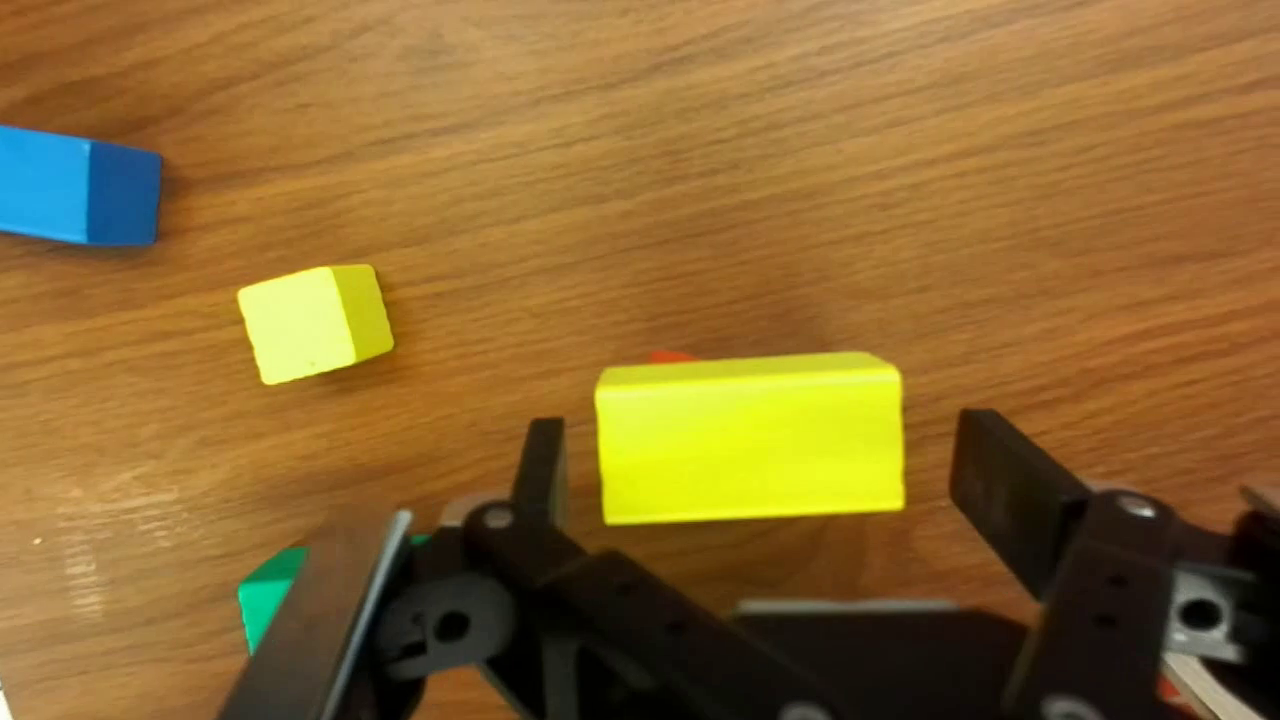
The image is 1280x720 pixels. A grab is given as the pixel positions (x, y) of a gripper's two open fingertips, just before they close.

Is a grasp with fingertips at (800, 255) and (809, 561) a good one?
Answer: Yes

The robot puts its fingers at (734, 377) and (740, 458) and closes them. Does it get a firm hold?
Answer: No

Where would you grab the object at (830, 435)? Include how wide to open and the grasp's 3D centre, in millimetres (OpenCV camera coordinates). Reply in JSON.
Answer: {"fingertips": [[732, 310], [742, 521]], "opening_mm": 55, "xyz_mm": [24, 14, 186]}

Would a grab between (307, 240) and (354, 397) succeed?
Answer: Yes

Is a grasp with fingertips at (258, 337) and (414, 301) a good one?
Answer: Yes

